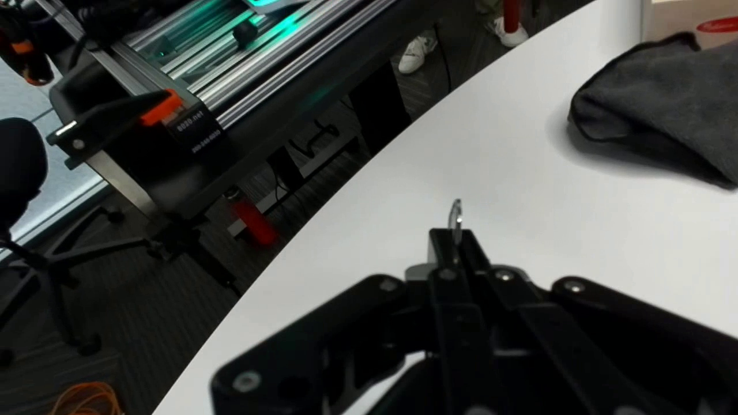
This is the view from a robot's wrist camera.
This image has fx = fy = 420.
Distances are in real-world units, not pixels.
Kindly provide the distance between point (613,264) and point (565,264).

3 cm

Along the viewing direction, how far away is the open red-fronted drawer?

open red-fronted drawer not found

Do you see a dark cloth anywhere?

yes

